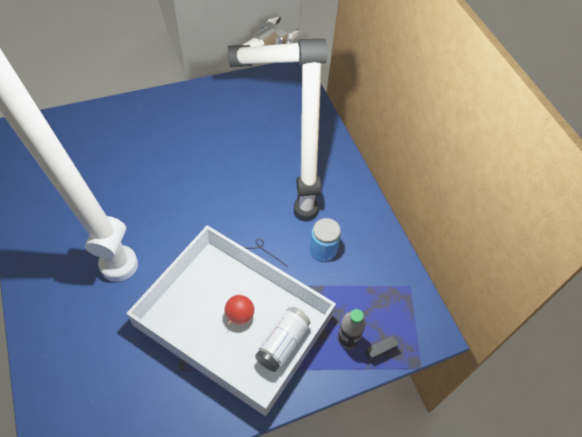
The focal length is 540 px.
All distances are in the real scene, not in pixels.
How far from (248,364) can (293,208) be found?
0.476 m

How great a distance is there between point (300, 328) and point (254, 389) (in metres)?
0.179

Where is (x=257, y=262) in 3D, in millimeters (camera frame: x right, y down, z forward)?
(-86, 114, 1401)

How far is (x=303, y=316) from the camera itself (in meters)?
1.310

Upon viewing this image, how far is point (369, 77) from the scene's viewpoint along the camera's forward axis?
5.675 ft

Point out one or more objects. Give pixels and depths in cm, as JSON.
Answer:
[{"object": "block", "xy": [381, 348], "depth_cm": 130.8}, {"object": "bottle", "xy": [352, 329], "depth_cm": 124.9}, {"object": "jar", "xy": [282, 338], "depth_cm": 127.5}]

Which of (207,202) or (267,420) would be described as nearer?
(267,420)

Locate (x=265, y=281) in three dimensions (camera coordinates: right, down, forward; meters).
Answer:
(-0.067, 0.167, 1.432)

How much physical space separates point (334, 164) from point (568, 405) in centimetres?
140.5

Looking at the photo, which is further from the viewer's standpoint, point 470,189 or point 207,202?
point 207,202

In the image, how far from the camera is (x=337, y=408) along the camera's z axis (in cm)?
205.0

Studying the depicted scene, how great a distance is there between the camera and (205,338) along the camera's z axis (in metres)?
1.341

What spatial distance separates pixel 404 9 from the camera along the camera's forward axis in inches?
55.42

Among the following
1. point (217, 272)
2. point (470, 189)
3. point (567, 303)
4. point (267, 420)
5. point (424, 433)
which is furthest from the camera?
point (567, 303)

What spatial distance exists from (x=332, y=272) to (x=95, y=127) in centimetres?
87.0

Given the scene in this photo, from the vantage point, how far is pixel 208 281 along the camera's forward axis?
1.426m

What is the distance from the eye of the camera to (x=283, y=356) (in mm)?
1267

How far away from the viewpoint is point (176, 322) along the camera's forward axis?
4.469 ft
